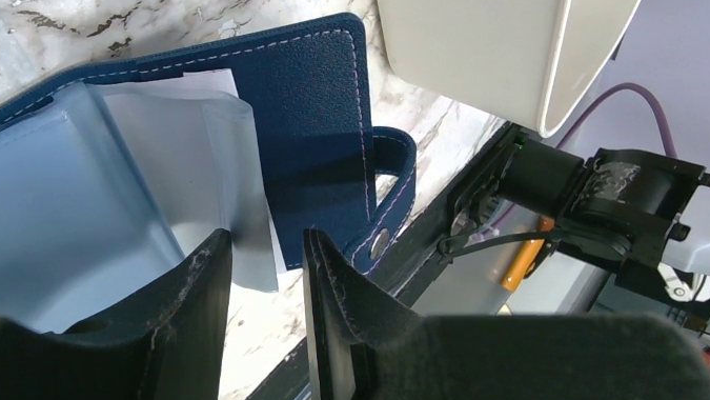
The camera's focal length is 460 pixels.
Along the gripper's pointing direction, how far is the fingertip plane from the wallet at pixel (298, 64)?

Roughly 1.7 centimeters.

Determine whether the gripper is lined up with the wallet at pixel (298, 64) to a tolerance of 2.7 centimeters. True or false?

false

